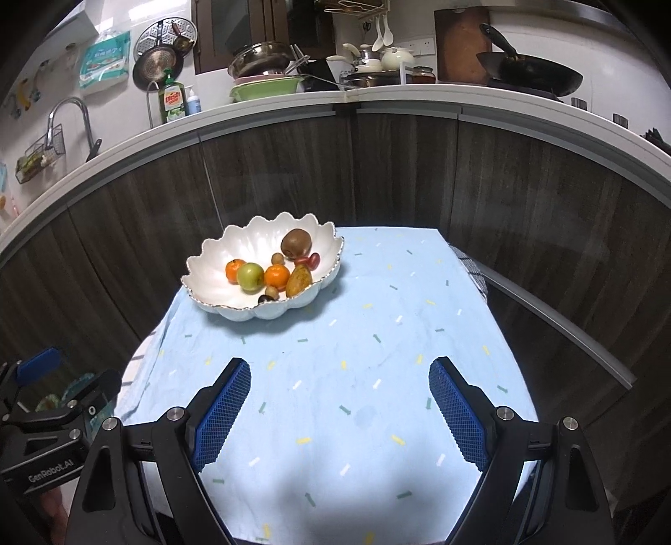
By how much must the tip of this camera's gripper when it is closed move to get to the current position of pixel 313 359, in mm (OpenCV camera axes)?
(-34, 55, 197)

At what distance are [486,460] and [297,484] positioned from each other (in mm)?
220

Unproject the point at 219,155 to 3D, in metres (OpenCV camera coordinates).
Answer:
(-0.300, -0.334, 0.534)

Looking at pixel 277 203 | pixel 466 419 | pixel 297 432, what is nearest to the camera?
pixel 466 419

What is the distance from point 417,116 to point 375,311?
0.458 meters

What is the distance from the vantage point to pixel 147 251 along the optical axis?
0.539m

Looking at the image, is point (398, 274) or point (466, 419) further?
point (398, 274)

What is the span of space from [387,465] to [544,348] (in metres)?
0.476

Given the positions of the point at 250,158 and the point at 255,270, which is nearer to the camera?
the point at 255,270

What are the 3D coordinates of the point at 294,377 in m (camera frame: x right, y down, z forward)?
(-0.056, 0.110, 0.306)

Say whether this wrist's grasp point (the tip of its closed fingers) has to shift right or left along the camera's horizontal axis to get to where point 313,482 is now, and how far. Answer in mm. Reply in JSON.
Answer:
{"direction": "left", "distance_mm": 26}

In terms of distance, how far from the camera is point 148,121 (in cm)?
63.6

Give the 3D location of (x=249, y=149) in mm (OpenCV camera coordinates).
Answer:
(-232, -362, 569)

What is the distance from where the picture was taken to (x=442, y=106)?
16.24 inches

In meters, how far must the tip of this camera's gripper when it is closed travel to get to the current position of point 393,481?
0.170

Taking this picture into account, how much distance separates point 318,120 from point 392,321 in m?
0.605

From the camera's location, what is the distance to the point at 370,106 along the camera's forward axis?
57.5 centimetres

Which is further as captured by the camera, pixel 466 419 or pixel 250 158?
pixel 250 158

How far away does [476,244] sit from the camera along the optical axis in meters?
0.519

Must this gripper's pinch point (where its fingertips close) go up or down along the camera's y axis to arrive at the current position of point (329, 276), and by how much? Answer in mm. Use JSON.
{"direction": "up", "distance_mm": 55}

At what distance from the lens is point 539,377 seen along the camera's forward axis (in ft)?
1.526

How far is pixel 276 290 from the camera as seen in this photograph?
0.403m

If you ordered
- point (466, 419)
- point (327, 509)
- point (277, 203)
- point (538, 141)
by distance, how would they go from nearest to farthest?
point (466, 419) → point (327, 509) → point (538, 141) → point (277, 203)

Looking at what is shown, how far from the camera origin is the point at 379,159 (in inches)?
25.84

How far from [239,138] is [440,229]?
0.555 metres

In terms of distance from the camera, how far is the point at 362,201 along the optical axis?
81.5 cm

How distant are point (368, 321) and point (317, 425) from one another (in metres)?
0.169
